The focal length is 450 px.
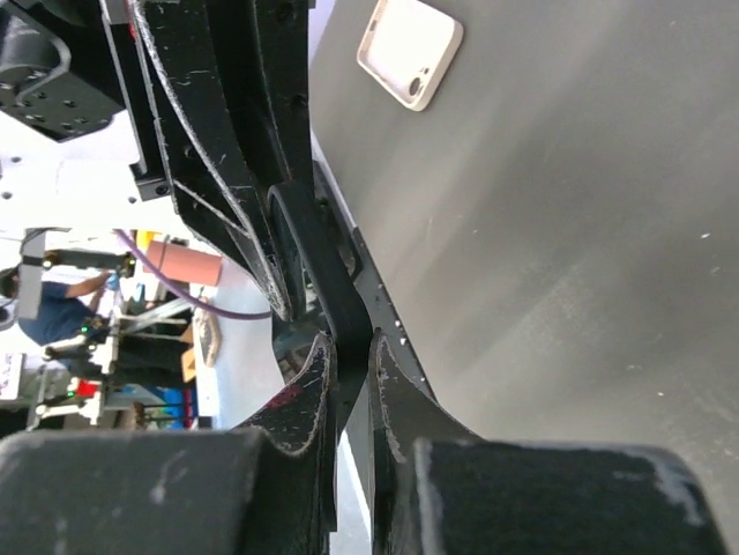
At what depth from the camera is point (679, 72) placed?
0.21 metres

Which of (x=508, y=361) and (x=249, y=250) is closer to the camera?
(x=249, y=250)

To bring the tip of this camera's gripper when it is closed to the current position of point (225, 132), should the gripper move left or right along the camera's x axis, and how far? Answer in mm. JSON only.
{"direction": "left", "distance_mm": 50}

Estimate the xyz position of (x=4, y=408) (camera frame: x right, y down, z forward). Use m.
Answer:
(-2.487, 0.867, 3.044)

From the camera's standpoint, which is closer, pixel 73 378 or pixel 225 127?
pixel 225 127

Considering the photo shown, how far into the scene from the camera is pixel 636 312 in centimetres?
21.7

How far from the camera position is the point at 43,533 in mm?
30

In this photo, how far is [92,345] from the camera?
2615 millimetres

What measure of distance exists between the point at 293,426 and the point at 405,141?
1.193 feet

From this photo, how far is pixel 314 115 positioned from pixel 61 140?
366mm

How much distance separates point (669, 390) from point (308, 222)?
0.580 feet

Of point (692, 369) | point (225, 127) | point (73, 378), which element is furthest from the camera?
point (73, 378)

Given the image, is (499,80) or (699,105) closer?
(699,105)

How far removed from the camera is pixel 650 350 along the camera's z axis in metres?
0.21

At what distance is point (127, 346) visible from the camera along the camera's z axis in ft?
9.07

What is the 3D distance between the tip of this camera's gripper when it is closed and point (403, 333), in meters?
0.23

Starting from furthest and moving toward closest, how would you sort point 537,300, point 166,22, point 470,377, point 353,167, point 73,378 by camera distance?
point 73,378 → point 353,167 → point 470,377 → point 537,300 → point 166,22

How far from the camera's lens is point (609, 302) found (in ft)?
0.76

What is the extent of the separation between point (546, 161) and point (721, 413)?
16.0cm

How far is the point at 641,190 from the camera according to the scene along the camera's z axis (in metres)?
0.22

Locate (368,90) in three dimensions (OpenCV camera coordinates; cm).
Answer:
(0.0, -20.1, 47.7)

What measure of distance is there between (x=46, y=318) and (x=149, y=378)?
0.68 m

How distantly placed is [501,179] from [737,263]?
146 millimetres

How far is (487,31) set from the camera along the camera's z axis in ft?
1.09

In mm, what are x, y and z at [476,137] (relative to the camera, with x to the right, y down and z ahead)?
(78, -105, 328)

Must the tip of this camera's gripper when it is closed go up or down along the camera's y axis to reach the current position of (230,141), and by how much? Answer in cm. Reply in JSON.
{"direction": "up", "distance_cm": 7.2}

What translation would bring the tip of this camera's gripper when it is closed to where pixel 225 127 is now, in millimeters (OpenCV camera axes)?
(-50, -77, 18)
